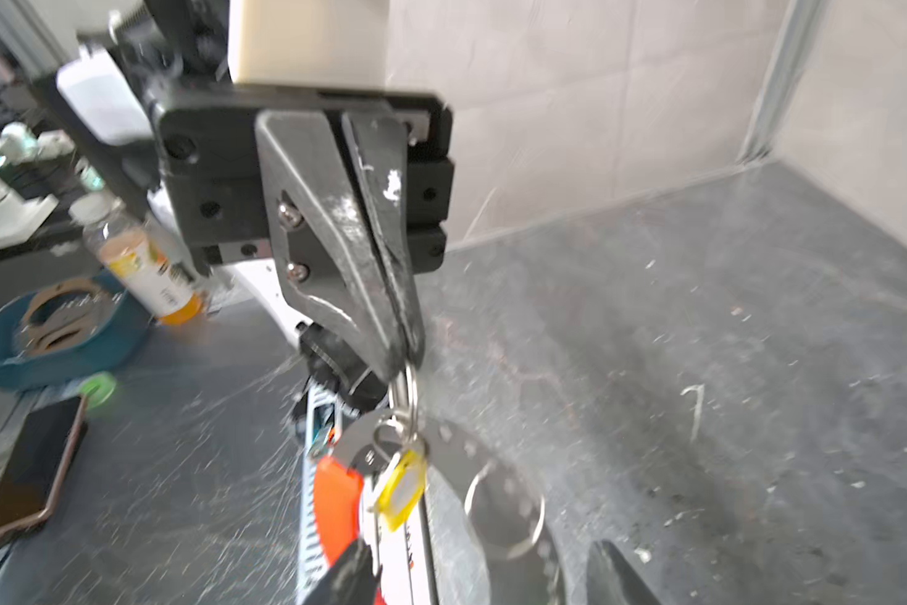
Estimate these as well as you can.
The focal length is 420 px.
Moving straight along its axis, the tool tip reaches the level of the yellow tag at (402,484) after 0.024 meters.
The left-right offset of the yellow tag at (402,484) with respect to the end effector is 0.021 meters to the left.
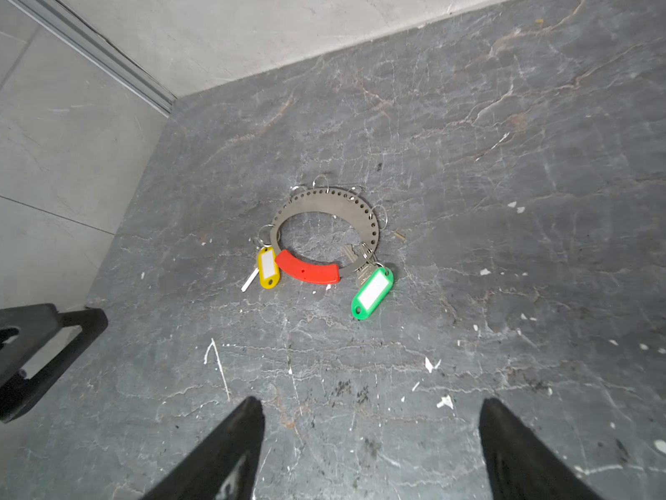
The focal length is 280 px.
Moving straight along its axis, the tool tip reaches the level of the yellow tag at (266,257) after 0.208 meters.
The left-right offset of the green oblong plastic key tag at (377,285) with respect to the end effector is 0.007 meters to the right.
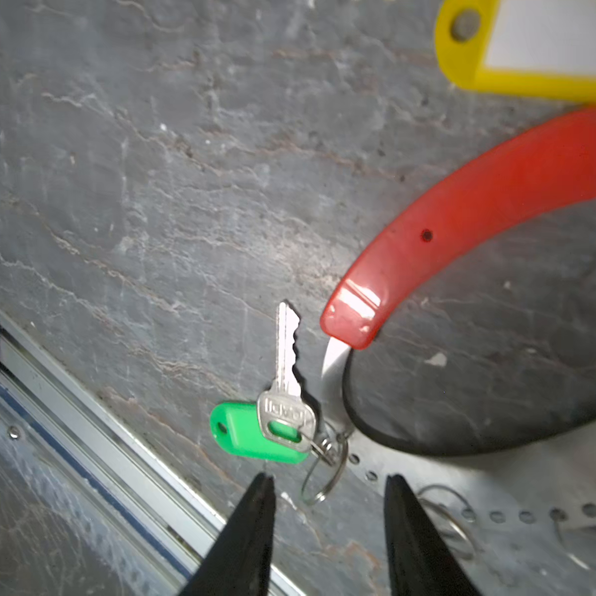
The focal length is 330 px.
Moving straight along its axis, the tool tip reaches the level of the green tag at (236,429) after 0.038 meters.
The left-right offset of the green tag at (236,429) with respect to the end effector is 0.036 meters to the left.
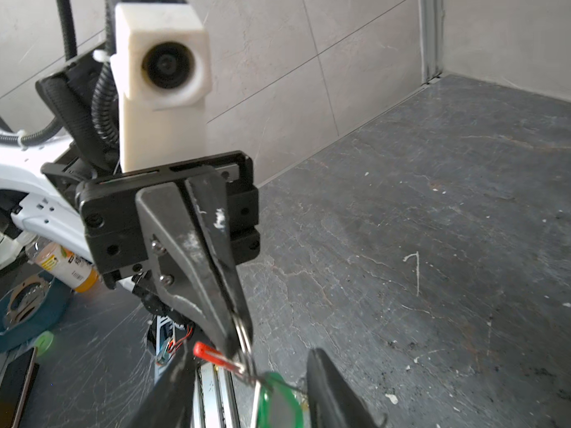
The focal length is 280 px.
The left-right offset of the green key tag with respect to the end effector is 0.011 meters to the right.
